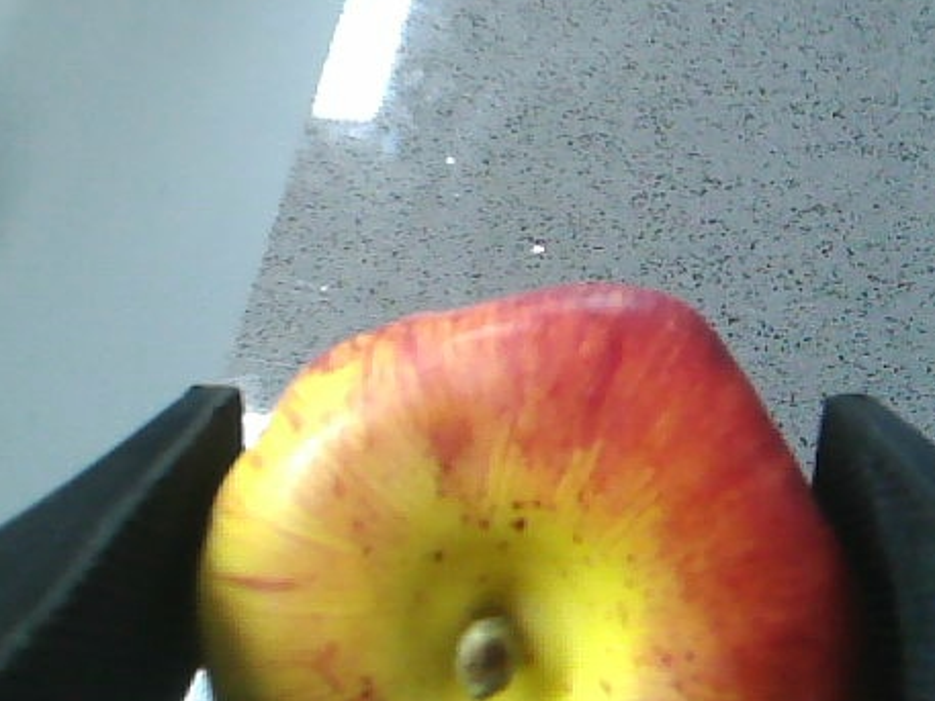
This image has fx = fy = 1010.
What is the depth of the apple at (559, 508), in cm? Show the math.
Actual size ≈ 6.0 cm
Edges: (213, 508), (817, 508)
Size in the image = 817 − 213 = 604 px
Depth = focal length × actual size / size in the image = 1010 × 6.0 / 604 = 10.0 cm
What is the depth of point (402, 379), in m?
0.10
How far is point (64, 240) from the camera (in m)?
1.58
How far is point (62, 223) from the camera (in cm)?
159.8
